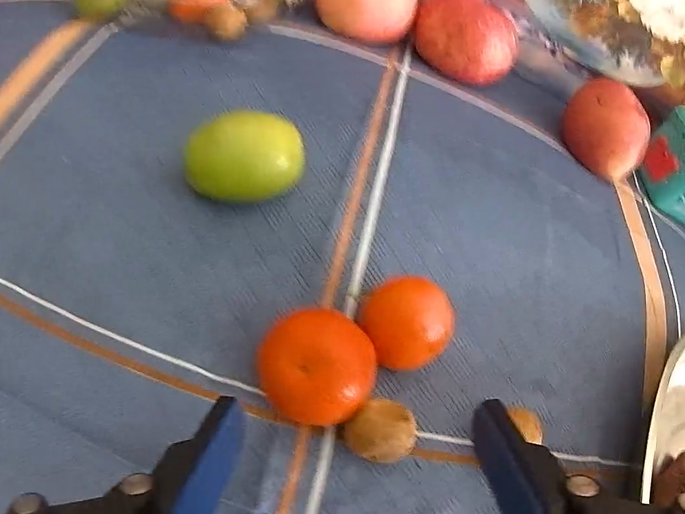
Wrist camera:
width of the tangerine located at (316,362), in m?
I'd estimate 0.038 m.

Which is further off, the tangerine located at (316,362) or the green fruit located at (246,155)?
I'd go with the green fruit.

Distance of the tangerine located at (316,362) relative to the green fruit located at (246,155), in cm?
I get 8.6 cm.

